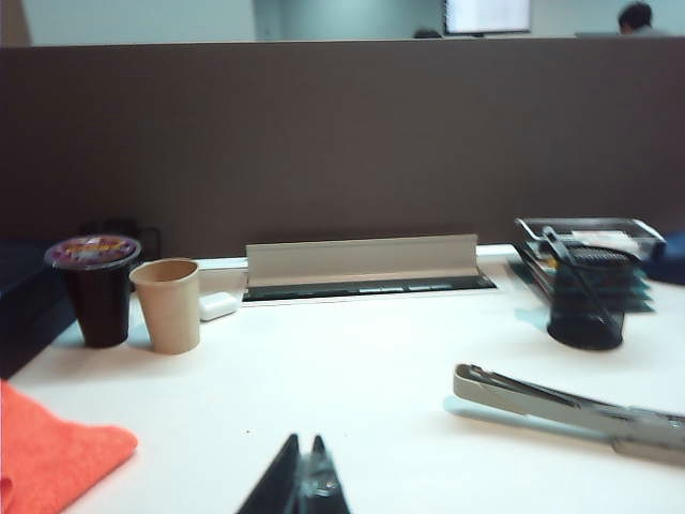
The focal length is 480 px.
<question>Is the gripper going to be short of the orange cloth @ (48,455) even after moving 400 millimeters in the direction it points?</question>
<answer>no</answer>
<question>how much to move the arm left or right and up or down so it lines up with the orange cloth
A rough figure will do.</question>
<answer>232 millimeters to the left; 244 millimeters down</answer>
